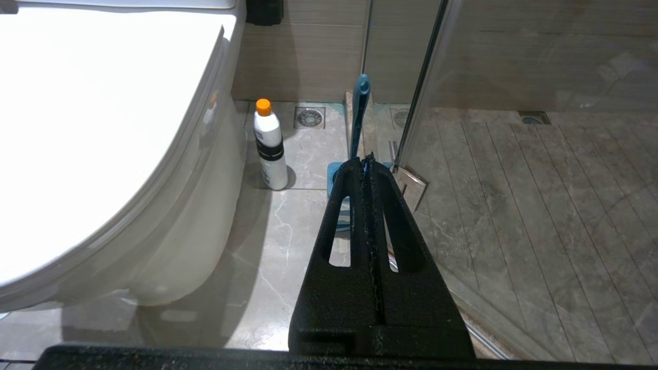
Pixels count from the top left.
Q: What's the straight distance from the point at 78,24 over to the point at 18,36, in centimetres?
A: 9.3 centimetres
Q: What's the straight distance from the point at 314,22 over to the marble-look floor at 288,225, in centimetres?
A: 55.5 centimetres
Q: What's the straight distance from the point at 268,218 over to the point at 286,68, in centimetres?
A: 47.5 centimetres
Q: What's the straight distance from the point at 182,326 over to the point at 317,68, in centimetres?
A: 78.3 centimetres
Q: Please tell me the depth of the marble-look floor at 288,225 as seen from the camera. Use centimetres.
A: 83.9 centimetres
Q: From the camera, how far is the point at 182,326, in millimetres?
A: 687 millimetres
